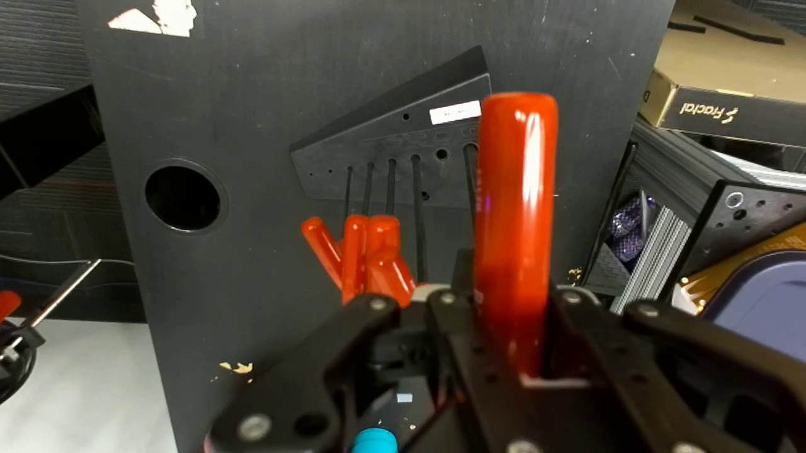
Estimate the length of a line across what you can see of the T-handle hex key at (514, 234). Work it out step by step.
Real span ≈ 2.1 cm
Opposite edges: (474, 232), (551, 236)
Span in pixels = sqrt((551 - 474)^2 + (236 - 232)^2) = 77 px
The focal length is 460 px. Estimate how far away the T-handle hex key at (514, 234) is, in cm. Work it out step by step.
Distance from the camera = focal length * real span / span in pixels = 460 * 2.1 / 77 = 12.5 cm
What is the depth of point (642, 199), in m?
0.500
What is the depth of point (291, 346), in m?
0.567
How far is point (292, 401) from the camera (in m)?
0.088
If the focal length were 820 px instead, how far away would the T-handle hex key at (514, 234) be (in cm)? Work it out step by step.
Distance from the camera = focal length * real span / span in pixels = 820 * 2.1 / 77 = 22.4 cm
